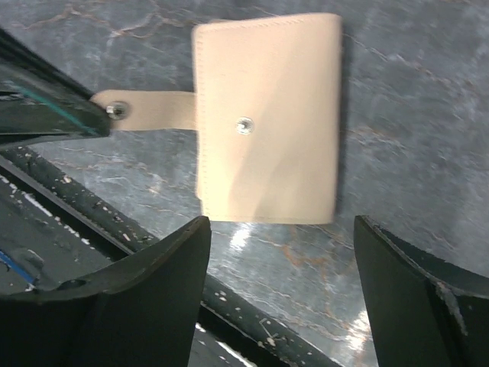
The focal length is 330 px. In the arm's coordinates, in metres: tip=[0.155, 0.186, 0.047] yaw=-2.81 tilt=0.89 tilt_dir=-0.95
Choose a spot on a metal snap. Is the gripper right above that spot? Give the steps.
Metal snap: at (244, 122)
Where the gripper would land: (301, 214)
Error right in the image ≈ -0.028 m
Error up in the image ≈ 0.049 m
Image right, in the arm's axes = (cos(yaw), sin(yaw)) = (cos(-2.81), sin(-2.81)) = (-0.946, -0.326)
Image up, in the arm's axes = (-sin(yaw), cos(yaw)) = (0.326, -0.946)
Move = error right · image right + error up · image up = -0.028 · (-0.946, -0.326) + 0.049 · (0.326, -0.946) = (0.042, -0.037) m
Goal = tip + move = (0.155, 0.186) + (0.042, -0.037) = (0.197, 0.149) m
Distance to move = √(0.042² + (-0.037)²) = 0.056 m
Lined up (within 0.02 m)? 0.056 ≥ 0.02, so no
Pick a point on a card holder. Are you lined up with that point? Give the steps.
Card holder: at (267, 59)
Where the gripper would land: (301, 214)
Error right in the image ≈ -0.014 m
Error up in the image ≈ 0.080 m
Image right, in the arm's axes = (cos(yaw), sin(yaw)) = (cos(-2.81), sin(-2.81)) = (-0.946, -0.326)
Image up, in the arm's axes = (-sin(yaw), cos(yaw)) = (0.326, -0.946)
Move = error right · image right + error up · image up = -0.014 · (-0.946, -0.326) + 0.080 · (0.326, -0.946) = (0.039, -0.071) m
Goal = tip + move = (0.155, 0.186) + (0.039, -0.071) = (0.194, 0.115) m
Distance to move = √(0.039² + (-0.071)²) = 0.081 m
Lined up (within 0.02 m)? 0.081 ≥ 0.02, so no
